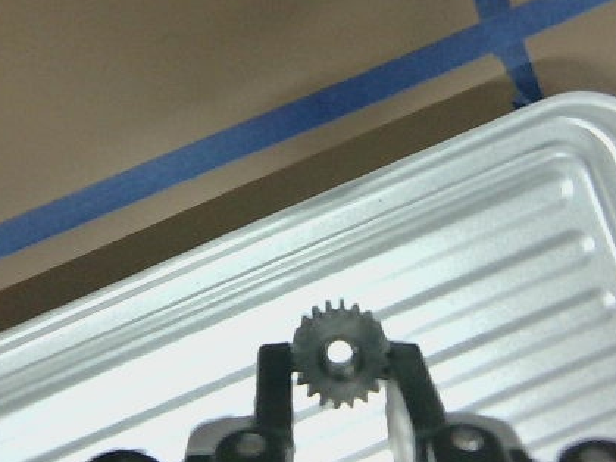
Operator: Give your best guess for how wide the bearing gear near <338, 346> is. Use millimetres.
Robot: 20
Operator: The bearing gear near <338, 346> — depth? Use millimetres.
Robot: 151
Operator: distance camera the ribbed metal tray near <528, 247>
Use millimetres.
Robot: 217
